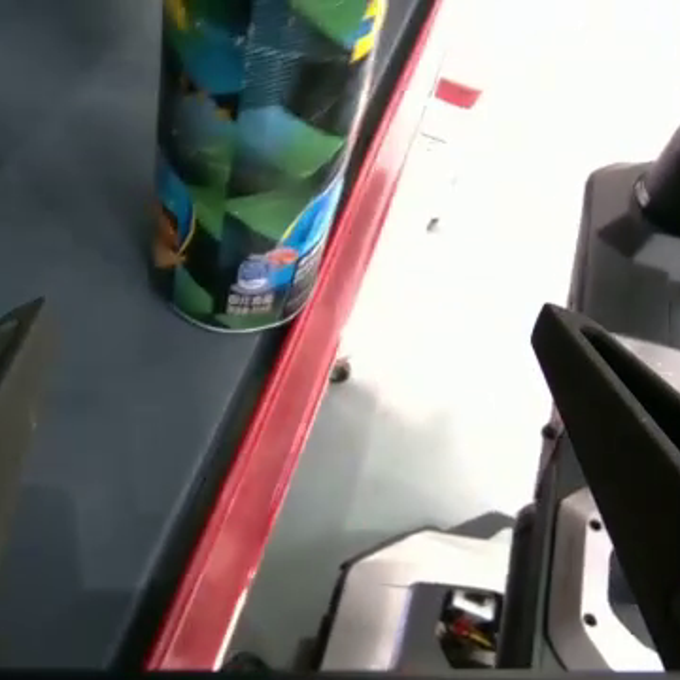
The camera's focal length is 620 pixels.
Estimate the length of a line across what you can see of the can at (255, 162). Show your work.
Real span ≈ 5.6 cm
Endpoints: (157, 157), (344, 168)
Apparent span = √((344 − 157)² + (168 − 157)²) = 187 px
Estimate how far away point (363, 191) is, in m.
0.287
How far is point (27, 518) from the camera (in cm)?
18.9
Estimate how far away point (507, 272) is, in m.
1.509
